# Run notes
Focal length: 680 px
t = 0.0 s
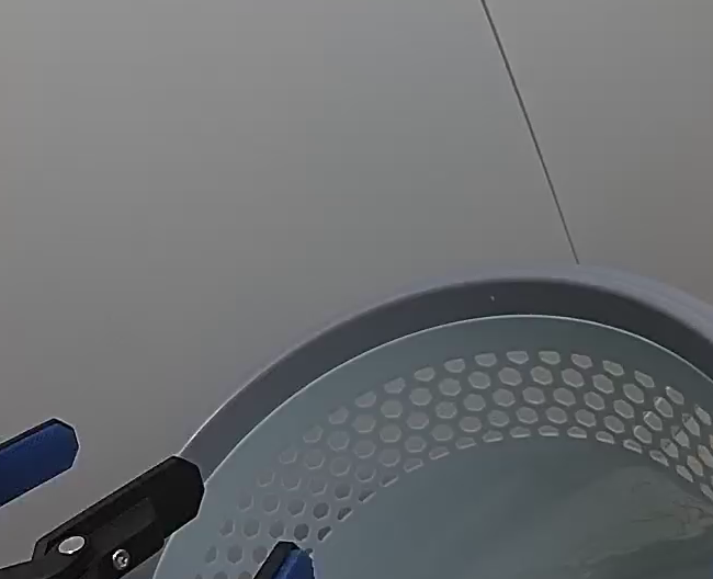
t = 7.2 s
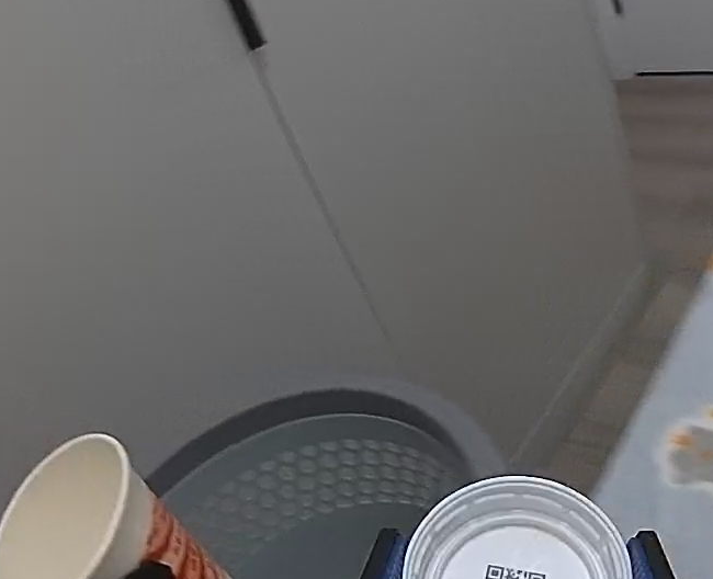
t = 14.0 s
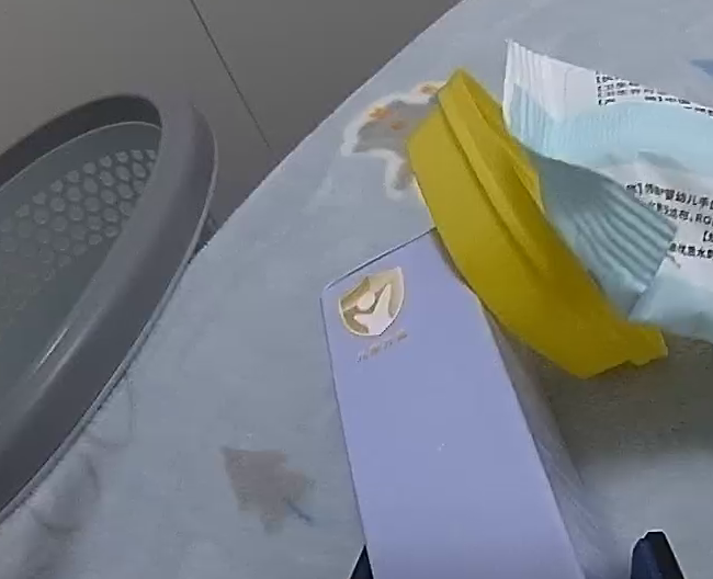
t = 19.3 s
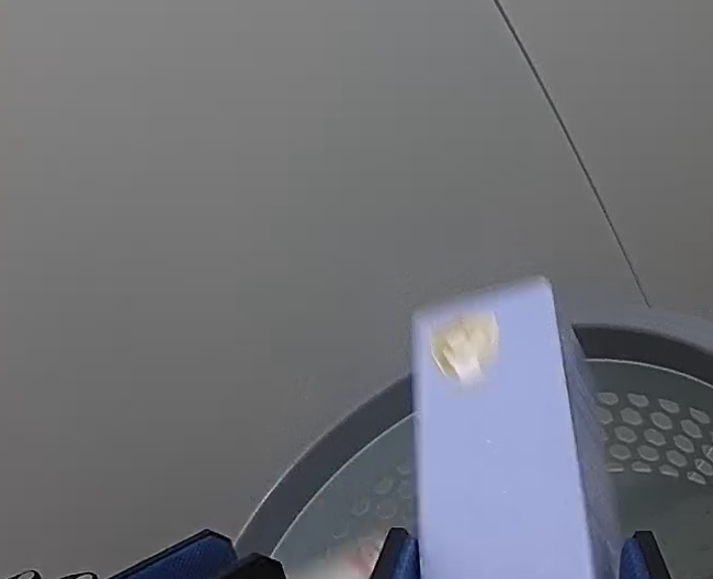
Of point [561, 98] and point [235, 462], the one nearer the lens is point [235, 462].
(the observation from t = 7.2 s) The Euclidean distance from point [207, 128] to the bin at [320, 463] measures 10.0 inches.
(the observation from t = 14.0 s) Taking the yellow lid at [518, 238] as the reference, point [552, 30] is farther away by 5.7 inches.
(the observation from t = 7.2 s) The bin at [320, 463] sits 15.4 inches from the camera.
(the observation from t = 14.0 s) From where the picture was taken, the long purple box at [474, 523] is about 3.8 inches away.
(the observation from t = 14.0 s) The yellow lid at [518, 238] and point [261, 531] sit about 3.8 inches from each other.
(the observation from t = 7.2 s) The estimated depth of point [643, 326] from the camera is 38.2 inches.
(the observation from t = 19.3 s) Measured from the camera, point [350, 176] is 14.8 inches away.
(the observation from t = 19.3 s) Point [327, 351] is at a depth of 15.3 inches.
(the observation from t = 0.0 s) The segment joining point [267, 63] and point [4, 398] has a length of 8.5 inches.
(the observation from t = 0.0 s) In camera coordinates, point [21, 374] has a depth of 12.3 inches.
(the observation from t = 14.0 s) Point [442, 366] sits 4.6 inches from the camera.
